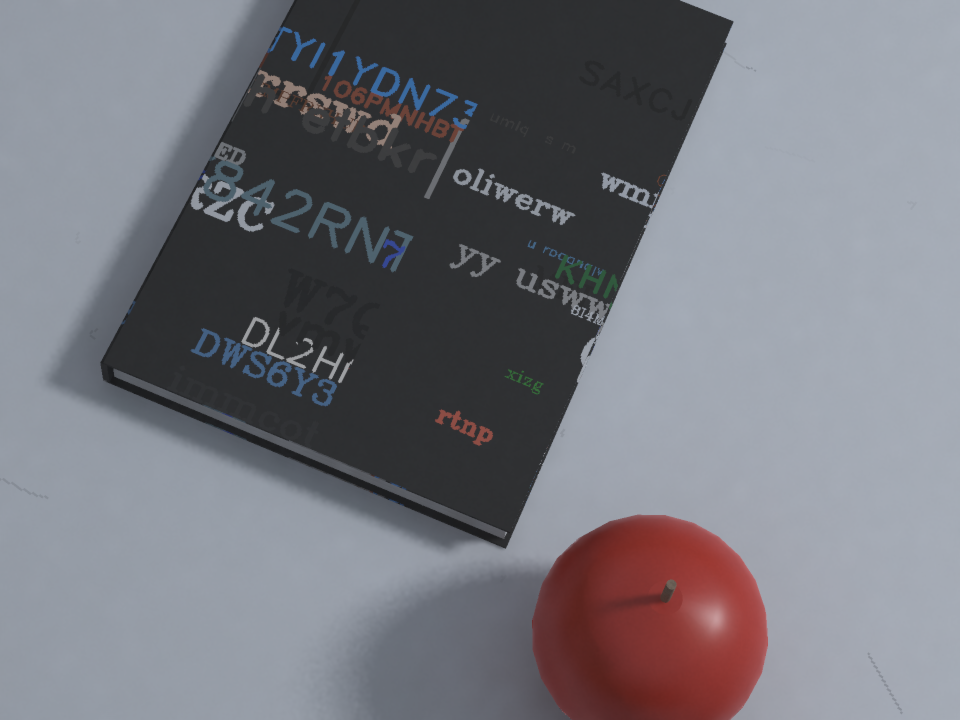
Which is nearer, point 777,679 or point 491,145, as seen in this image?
point 777,679

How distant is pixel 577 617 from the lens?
0.592 metres

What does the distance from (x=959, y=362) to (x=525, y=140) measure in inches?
5.44

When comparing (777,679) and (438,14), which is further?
(438,14)

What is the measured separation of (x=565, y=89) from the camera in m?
0.694

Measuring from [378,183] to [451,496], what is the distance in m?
0.096

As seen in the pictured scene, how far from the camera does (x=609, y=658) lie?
1.925ft

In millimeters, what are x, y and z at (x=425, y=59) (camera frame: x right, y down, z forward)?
(-16, -87, 695)

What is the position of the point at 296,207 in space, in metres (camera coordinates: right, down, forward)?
(-0.051, -0.043, 0.672)

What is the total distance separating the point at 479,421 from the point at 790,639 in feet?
0.334

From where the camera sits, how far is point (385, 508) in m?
0.651

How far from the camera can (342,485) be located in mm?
653

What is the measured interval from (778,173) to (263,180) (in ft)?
0.494

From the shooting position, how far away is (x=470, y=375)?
0.655 metres

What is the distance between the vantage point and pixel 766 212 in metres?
0.698

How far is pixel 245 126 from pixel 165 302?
59mm

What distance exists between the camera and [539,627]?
60.5cm

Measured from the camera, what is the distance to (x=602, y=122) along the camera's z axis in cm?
69.0

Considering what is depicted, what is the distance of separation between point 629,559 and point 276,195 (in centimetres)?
15.5

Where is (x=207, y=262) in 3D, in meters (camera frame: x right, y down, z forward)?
(-0.075, -0.027, 0.663)
